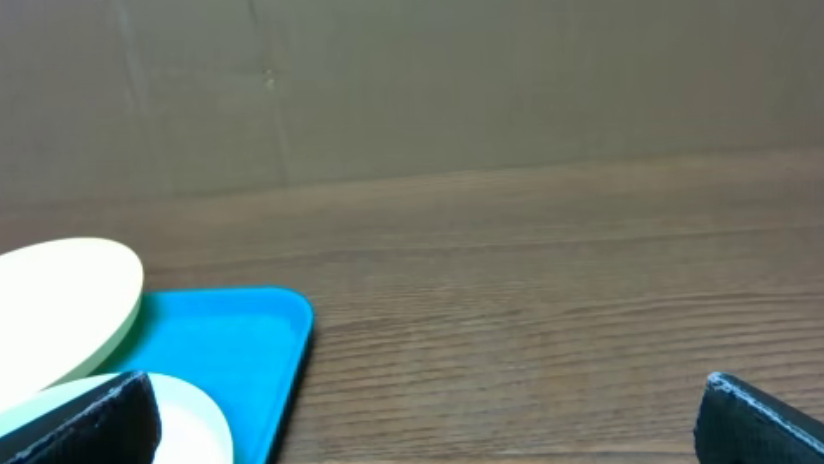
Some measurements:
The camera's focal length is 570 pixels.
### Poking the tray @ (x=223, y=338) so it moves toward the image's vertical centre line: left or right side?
left

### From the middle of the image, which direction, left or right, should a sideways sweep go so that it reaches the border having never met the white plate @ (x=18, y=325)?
right

